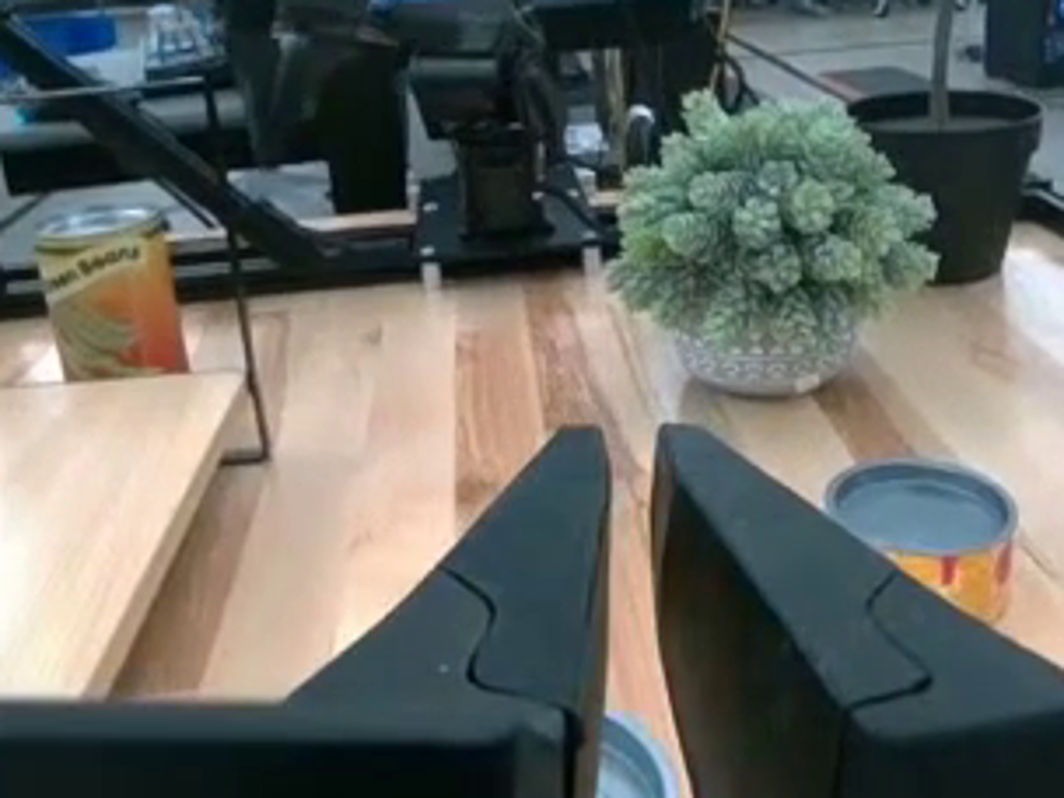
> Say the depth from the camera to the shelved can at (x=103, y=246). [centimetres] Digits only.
56
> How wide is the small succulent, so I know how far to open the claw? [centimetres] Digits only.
13
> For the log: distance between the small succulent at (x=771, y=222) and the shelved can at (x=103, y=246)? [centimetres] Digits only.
32
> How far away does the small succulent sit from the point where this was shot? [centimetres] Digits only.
49
